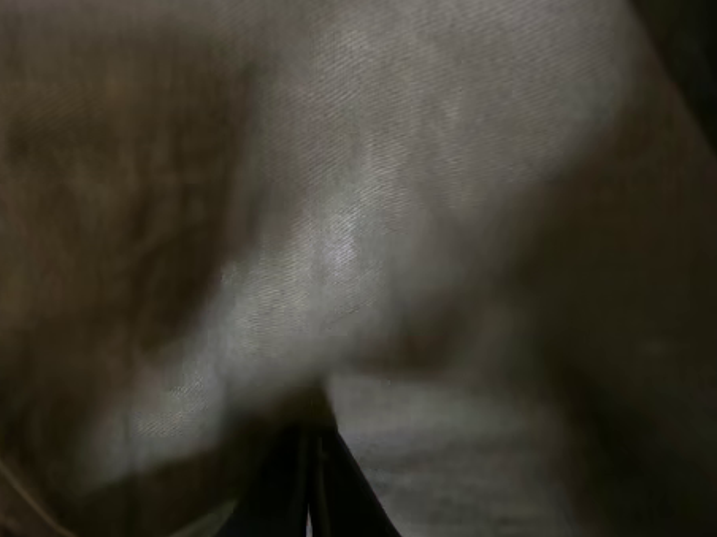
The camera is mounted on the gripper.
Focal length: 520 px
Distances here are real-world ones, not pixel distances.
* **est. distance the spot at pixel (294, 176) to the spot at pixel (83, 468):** 6 cm
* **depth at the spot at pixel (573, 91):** 10 cm
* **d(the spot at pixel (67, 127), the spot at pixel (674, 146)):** 11 cm
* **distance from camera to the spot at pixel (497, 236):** 10 cm
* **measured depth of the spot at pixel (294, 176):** 9 cm
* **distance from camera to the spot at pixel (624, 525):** 12 cm
